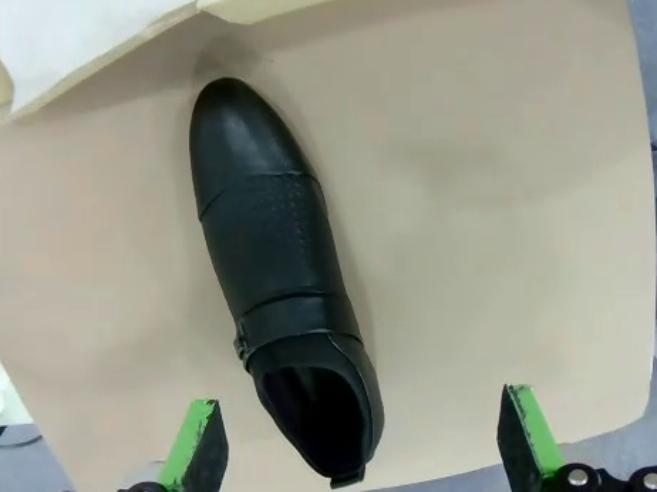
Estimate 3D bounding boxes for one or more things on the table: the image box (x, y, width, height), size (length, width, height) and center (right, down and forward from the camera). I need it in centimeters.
1. black leather shoe: [189, 78, 195, 410], [25.4, 7.6, 10.3], [-2.8, 2.2, 32.0] cm

